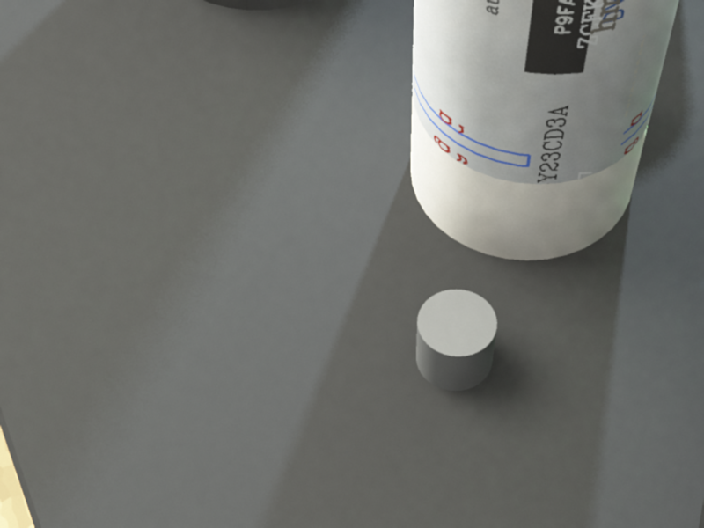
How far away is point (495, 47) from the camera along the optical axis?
357 millimetres

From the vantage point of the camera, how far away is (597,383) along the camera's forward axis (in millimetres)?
405

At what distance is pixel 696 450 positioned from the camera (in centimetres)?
39.1

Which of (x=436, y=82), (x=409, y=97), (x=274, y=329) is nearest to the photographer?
(x=436, y=82)

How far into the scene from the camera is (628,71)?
368 mm

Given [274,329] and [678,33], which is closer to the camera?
[274,329]

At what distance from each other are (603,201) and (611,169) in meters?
0.016

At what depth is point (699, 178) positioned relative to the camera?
0.450 m

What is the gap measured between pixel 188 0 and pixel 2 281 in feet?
0.458

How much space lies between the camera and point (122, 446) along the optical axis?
0.396m

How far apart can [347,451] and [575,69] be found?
0.130 metres

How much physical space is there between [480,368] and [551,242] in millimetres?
53

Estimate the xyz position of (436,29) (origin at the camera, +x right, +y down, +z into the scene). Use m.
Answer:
(0.024, -0.066, 0.371)

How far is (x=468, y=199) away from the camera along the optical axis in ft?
1.363

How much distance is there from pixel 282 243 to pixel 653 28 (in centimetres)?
14.3

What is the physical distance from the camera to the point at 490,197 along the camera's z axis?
0.409m

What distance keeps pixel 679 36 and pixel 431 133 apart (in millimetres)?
133

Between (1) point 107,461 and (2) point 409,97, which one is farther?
(2) point 409,97

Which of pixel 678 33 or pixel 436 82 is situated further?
pixel 678 33

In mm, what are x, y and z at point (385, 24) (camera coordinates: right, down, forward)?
(13, -90, 495)

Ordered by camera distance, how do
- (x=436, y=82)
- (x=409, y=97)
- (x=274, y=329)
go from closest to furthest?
(x=436, y=82), (x=274, y=329), (x=409, y=97)

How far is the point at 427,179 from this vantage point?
42.9 cm

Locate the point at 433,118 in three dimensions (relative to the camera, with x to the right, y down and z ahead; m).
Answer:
(0.025, -0.044, 0.402)
